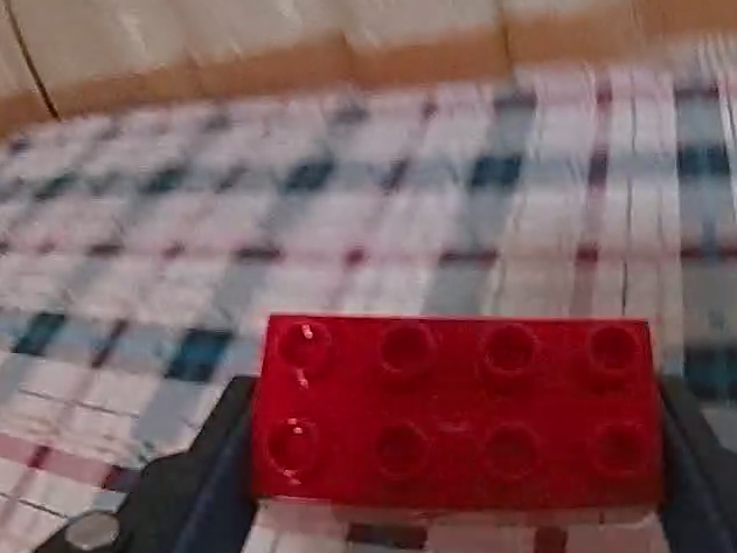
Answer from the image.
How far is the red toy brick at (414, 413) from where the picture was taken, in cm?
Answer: ~10.1 cm.
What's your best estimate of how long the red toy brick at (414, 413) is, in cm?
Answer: ~6.1 cm.
